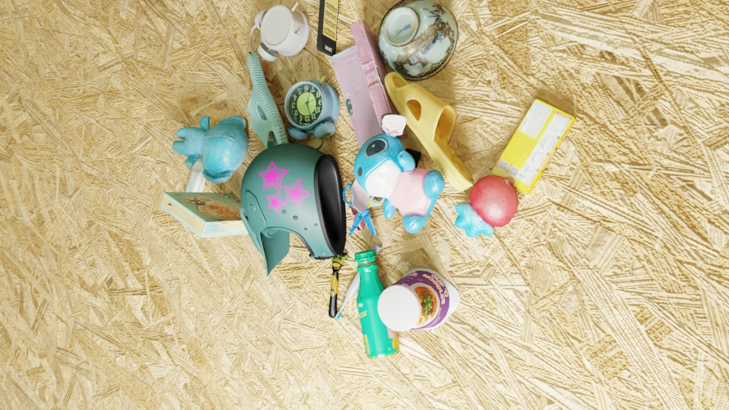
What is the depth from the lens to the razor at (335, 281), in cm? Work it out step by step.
Edges: (342, 253), (331, 317)
Real size across the line of sight ≈ 14.0 cm
Size in pixels = √((342 − 331)² + (317 − 253)²) = 65 px
Focal length ≈ 520 px
Distance = focal length × real size / size in pixels = 520 × 14.0 / 65 = 112.0 cm
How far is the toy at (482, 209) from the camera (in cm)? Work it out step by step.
Edges: (455, 205), (518, 205)
Real size across the line of sight ≈ 11.3 cm
Size in pixels = 518 − 455 = 63 px
Distance = focal length × real size / size in pixels = 520 × 11.3 / 63 = 93.3 cm
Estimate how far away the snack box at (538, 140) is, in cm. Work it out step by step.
Edges: (560, 109), (513, 185)
Real size across the line of sight ≈ 15.7 cm
Size in pixels = √((560 − 513)² + (185 − 109)²) = 89 px
Distance = focal length × real size / size in pixels = 520 × 15.7 / 89 = 91.7 cm
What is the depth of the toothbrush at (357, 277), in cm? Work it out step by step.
Edges: (379, 243), (336, 318)
Real size across the line of sight ≈ 18.1 cm
Size in pixels = √((379 − 336)² + (318 − 243)²) = 86 px
Distance = focal length × real size / size in pixels = 520 × 18.1 / 86 = 109.4 cm
